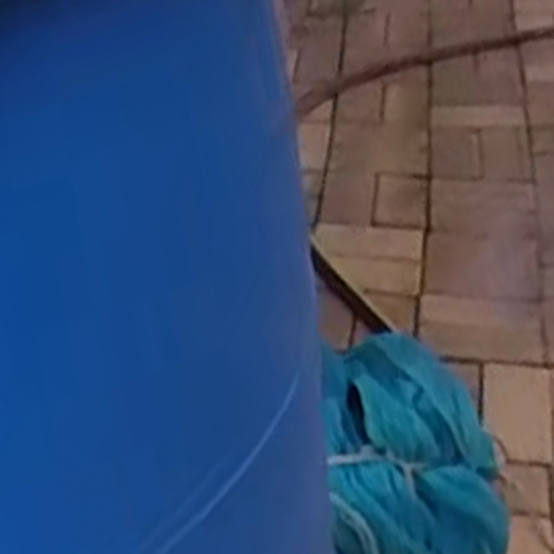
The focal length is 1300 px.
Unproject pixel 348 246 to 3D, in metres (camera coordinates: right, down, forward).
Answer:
(0.118, -0.051, 2.175)

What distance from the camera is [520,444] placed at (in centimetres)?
177.4

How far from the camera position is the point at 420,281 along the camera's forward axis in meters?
2.115

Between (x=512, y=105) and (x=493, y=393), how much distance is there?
0.844m

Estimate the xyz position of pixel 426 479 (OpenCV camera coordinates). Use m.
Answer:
(0.171, 0.233, 1.534)

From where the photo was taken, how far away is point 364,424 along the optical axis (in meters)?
1.542

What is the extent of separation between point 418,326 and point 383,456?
0.512m

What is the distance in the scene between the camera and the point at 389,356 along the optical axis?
1.676m

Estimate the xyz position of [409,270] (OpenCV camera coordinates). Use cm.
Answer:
(21.4, -1.1, 213.8)

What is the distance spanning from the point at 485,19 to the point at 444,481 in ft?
5.028

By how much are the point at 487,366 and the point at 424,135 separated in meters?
0.682

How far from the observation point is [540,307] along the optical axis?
6.677ft

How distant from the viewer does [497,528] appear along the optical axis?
1578 millimetres

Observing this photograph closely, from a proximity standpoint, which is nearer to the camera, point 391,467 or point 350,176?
point 391,467

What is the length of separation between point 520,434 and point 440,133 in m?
0.824

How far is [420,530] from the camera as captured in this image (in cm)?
148.8

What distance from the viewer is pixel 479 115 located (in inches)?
99.18

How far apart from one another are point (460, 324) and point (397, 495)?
556mm

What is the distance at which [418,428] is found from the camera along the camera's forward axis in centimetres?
157.2
